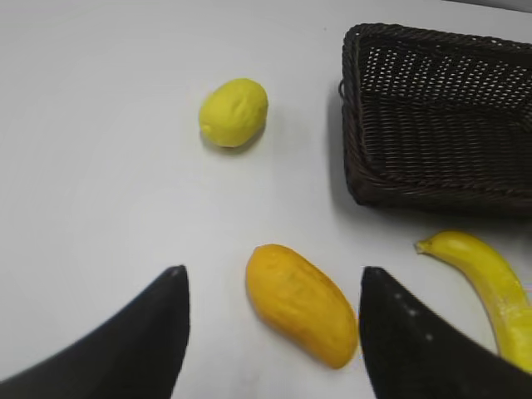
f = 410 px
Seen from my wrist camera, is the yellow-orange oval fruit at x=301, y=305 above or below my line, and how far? Down: 13.8 cm.
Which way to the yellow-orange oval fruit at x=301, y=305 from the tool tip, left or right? Right.
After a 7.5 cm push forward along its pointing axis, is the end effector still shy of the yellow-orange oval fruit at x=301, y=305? Yes.
